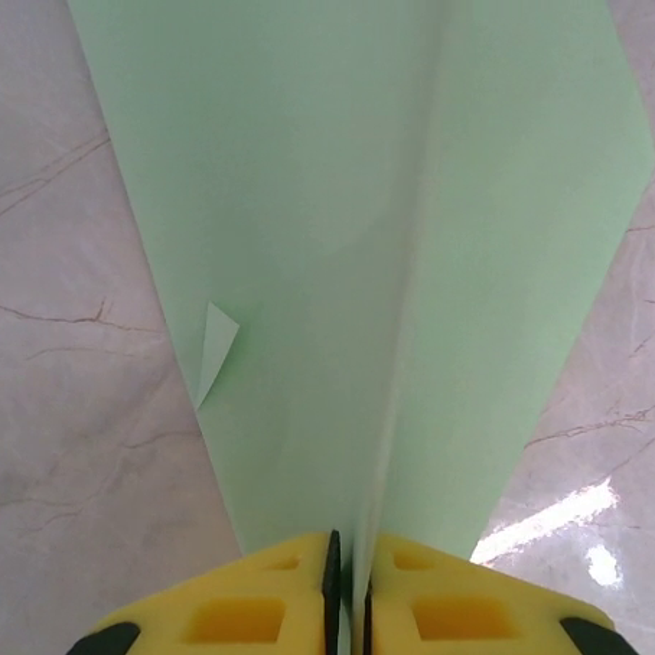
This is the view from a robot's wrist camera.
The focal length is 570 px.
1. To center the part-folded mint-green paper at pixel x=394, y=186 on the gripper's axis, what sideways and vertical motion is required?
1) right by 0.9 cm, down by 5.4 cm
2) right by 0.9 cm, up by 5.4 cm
2)
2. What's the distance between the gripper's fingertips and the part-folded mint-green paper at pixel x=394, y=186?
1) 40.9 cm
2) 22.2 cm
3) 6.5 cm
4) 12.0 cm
3)
